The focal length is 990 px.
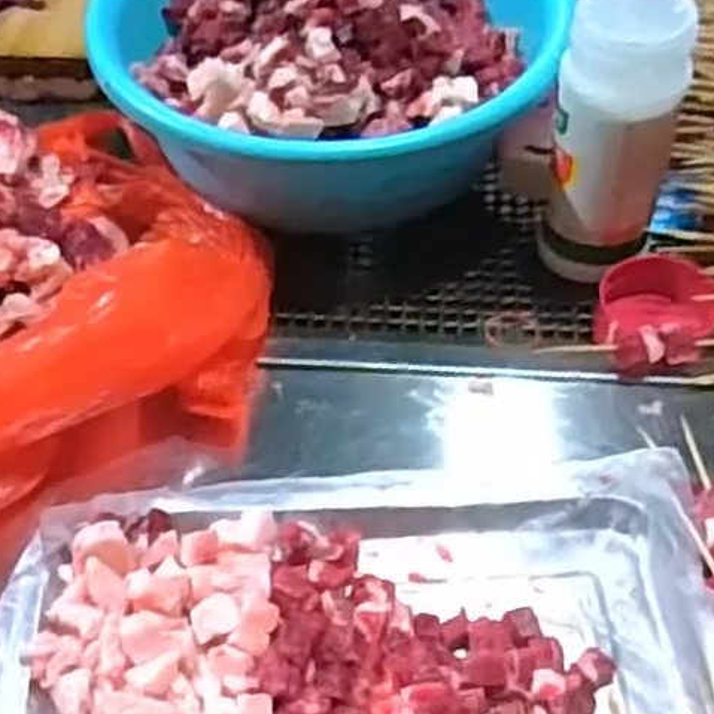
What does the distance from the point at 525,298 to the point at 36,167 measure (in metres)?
0.321

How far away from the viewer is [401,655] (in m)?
0.406

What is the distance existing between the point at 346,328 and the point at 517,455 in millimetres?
142

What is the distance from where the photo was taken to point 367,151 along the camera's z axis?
584 mm

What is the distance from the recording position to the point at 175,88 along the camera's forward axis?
24.09 inches

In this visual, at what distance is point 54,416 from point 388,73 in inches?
11.29

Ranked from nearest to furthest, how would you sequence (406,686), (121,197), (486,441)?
(406,686) → (486,441) → (121,197)

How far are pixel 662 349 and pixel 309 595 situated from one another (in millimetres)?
229

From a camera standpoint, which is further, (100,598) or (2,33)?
(2,33)

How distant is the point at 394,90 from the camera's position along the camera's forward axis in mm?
600

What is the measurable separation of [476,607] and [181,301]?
20.5 centimetres

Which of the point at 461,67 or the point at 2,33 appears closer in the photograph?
the point at 461,67

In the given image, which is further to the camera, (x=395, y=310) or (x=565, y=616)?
(x=395, y=310)

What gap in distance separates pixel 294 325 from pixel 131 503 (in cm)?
17.0

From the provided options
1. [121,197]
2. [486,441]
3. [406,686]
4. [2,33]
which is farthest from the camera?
[2,33]

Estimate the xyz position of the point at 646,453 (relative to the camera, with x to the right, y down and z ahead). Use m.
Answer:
(0.141, 0.048, 0.491)

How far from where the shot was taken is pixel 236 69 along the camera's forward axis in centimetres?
58.9

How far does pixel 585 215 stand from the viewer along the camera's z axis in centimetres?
56.7

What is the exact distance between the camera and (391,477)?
481mm

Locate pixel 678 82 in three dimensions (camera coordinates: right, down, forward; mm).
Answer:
(160, -136, 516)

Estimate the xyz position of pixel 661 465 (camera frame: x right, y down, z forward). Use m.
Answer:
(0.146, 0.053, 0.484)

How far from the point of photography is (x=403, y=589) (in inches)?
17.95

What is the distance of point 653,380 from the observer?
1.746 feet
